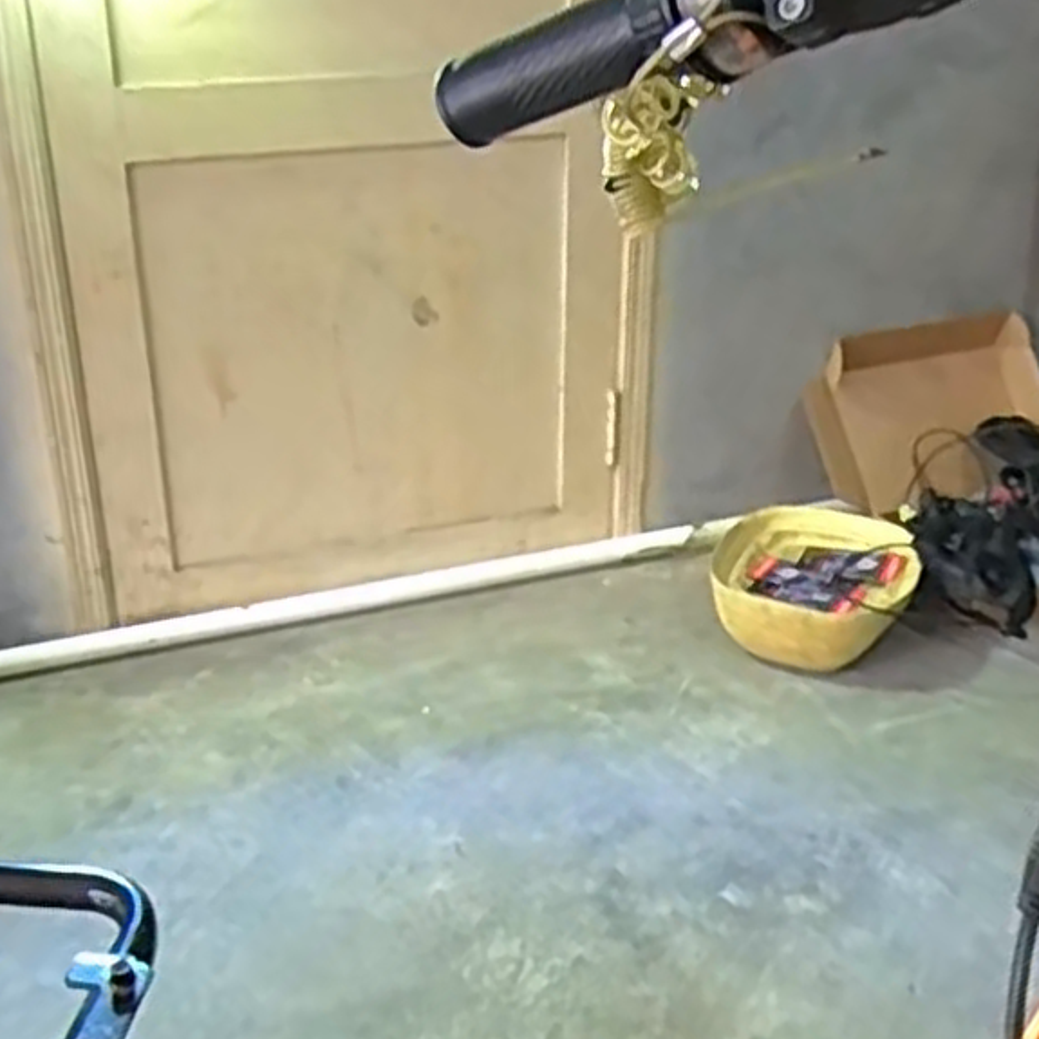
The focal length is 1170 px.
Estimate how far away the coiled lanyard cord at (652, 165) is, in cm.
49.7
